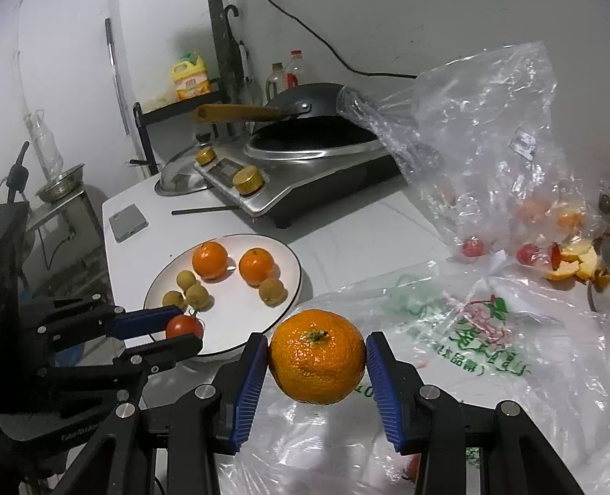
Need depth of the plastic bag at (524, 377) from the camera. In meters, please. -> 0.168 meters
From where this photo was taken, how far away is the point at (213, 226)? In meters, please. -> 0.444 meters
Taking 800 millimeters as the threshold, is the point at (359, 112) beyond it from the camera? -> no
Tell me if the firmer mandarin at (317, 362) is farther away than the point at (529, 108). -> no
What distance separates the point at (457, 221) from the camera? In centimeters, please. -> 31.1 centimeters
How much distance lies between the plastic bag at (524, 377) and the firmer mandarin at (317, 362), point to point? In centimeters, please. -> 20.8 centimeters
